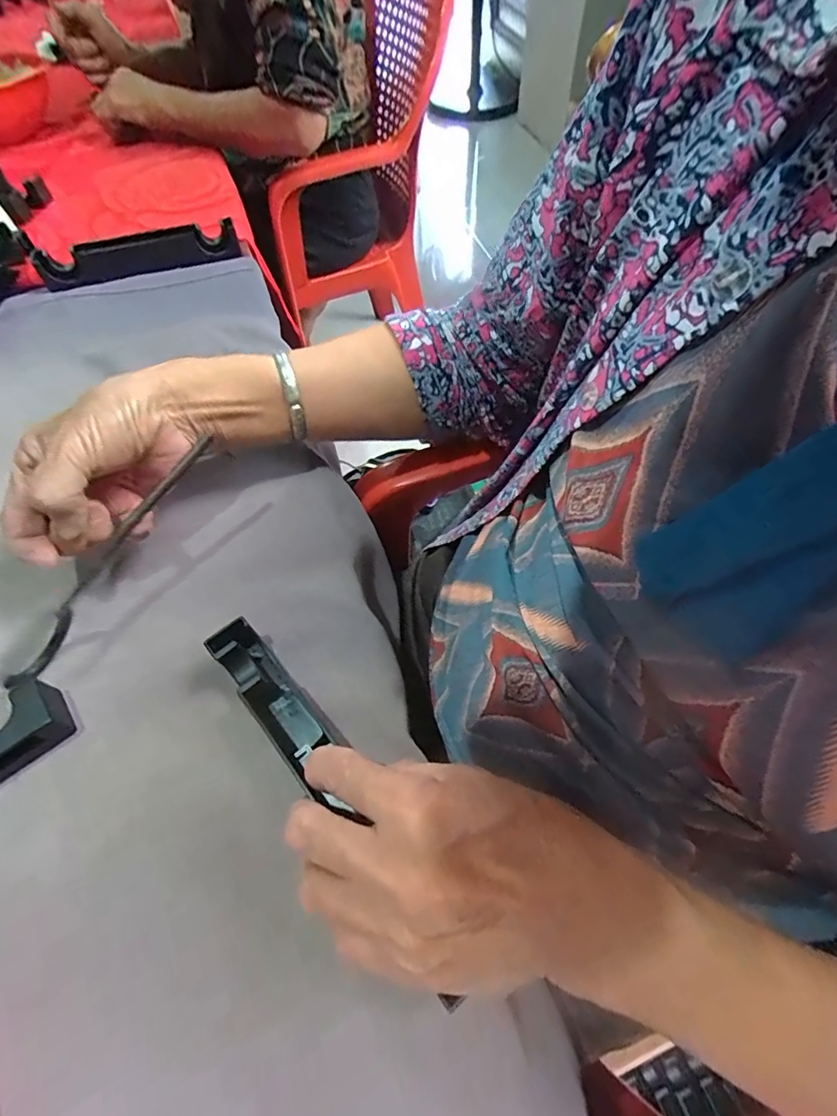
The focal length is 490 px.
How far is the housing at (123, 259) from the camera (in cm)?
49.0
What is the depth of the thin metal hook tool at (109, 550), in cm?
27.4
